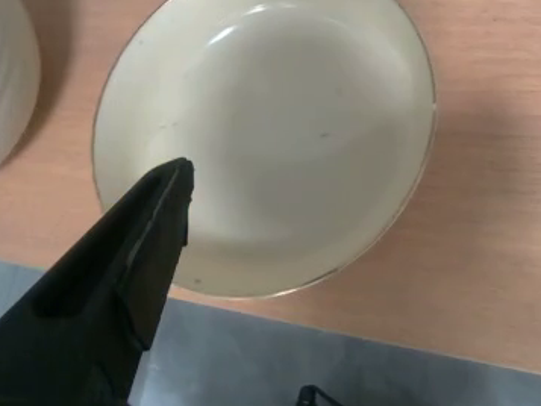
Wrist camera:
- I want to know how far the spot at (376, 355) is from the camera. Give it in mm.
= 895
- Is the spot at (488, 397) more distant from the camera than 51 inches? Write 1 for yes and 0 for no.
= 0
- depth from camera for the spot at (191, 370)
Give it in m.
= 1.032
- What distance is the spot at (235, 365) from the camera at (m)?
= 0.992
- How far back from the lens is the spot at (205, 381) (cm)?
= 101.7
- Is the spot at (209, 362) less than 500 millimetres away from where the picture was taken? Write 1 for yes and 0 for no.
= 0
